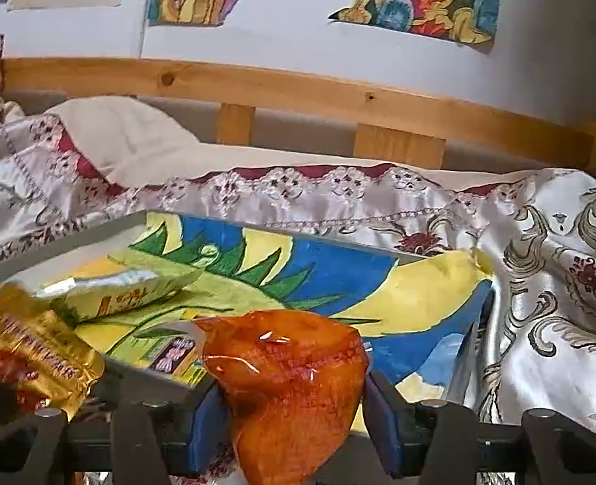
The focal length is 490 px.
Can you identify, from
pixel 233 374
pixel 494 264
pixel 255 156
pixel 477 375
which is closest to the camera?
pixel 233 374

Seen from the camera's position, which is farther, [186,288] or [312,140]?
[312,140]

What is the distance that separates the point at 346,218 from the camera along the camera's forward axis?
537 millimetres

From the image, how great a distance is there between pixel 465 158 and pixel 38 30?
74.3 centimetres

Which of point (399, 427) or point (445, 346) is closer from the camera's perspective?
point (399, 427)

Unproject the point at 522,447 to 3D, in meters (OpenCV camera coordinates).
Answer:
(0.042, 0.038, 0.080)

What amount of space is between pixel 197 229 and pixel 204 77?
0.887 feet

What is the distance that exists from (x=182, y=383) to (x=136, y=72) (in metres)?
0.578

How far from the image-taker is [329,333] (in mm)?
136

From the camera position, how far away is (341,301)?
0.399m

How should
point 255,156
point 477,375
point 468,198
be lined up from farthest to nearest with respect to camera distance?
point 255,156 → point 468,198 → point 477,375

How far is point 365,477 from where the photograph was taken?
200 mm

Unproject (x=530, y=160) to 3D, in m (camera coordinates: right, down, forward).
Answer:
(0.313, -0.114, 0.611)

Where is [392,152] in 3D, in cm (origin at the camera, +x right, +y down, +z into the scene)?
(12.5, -12.0, 64.1)

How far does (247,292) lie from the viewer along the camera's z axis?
1.354ft

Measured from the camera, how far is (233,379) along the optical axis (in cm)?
12.2

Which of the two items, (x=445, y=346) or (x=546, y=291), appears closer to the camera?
(x=445, y=346)

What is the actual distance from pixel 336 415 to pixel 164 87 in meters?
0.641

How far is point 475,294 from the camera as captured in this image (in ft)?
1.143

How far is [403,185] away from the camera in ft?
1.774

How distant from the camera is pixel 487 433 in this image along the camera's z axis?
0.288ft

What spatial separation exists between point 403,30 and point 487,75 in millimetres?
137

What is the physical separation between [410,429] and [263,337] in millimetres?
51
